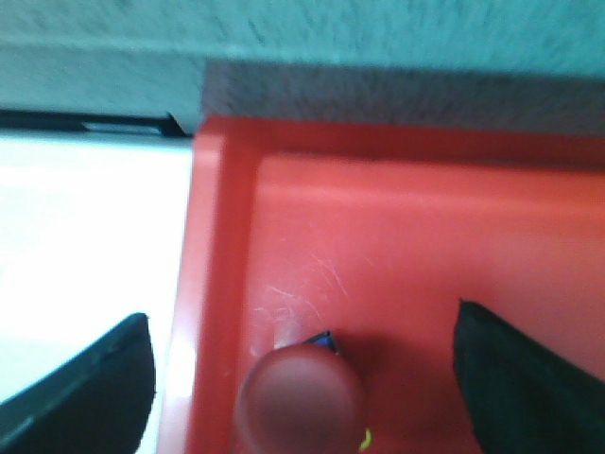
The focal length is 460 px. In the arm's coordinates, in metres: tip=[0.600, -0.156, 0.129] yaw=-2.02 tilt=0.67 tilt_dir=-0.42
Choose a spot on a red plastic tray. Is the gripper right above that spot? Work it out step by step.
Red plastic tray: pixel (354, 231)
Where the gripper would land: (313, 346)
Offset right in the picture ≈ 0.019 m
Offset up in the picture ≈ 0.055 m
Picture right, in the arm's axes = (cos(yaw), sin(yaw)) = (cos(-2.02), sin(-2.02)) = (-0.434, -0.901)
Picture up, in the arm's axes = (-sin(yaw), cos(yaw)) = (0.901, -0.434)
Move = offset right × picture right + offset up × picture up = 0.019 × (-0.434, -0.901) + 0.055 × (0.901, -0.434) = (0.041, -0.041) m
Target = tip + move = (0.600, -0.156) + (0.041, -0.041) = (0.641, -0.197) m
Distance to move = √(0.041² + (-0.041)²) = 0.058 m
Lined up (within 0.02 m)? 0.058 ≥ 0.02, so no
